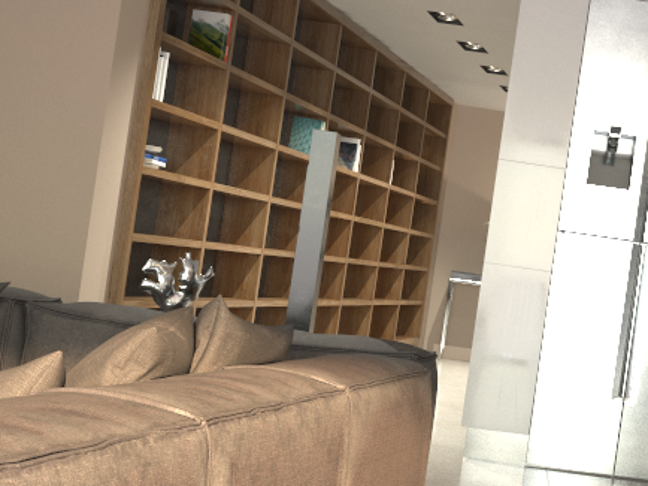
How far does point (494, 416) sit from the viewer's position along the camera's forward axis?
6381 millimetres

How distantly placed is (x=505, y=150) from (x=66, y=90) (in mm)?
1985

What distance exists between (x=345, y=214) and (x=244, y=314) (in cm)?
181

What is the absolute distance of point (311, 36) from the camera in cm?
919

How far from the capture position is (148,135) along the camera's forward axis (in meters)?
7.23

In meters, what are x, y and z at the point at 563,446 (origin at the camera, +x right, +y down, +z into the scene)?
(1.15, 0.99, 6.33)

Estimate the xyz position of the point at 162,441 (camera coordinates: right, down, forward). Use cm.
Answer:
(-21, 26, 184)

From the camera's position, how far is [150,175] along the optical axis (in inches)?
264

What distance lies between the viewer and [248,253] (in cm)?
828

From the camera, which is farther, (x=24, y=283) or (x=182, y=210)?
(x=182, y=210)

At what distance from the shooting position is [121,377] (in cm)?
243

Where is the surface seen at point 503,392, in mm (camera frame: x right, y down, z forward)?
(858, 728, 6379)

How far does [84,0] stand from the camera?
6262 millimetres

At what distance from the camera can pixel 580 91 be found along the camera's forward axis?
6.37 m

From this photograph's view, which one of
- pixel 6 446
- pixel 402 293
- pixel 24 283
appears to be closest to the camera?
pixel 6 446

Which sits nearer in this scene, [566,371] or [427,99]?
[566,371]

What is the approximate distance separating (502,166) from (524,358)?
94cm

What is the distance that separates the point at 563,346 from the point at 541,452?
0.53 metres

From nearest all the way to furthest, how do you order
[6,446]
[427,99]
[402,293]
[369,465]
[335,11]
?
1. [6,446]
2. [369,465]
3. [335,11]
4. [427,99]
5. [402,293]

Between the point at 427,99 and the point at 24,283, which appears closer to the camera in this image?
the point at 24,283

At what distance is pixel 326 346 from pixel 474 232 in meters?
9.72

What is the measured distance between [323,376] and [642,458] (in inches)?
156

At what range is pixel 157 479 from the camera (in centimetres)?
181
